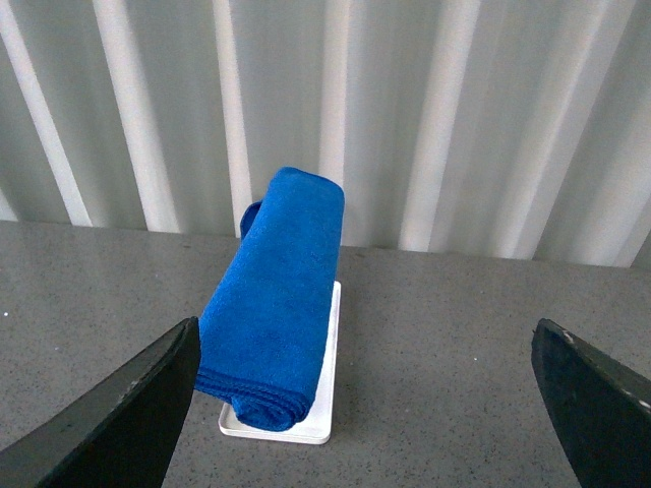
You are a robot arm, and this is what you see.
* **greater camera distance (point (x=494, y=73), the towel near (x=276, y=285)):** point (x=494, y=73)
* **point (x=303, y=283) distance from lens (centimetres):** 35.7
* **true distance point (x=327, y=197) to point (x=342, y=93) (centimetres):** 16.1
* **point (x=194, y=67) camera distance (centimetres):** 58.1
